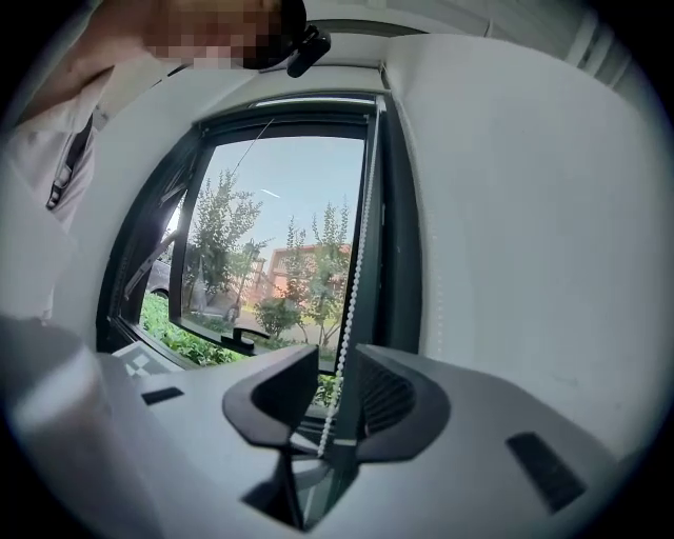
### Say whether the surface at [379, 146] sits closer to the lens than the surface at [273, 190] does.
yes

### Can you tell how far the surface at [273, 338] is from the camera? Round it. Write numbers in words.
forty-three centimetres

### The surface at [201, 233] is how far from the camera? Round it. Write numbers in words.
forty-seven centimetres

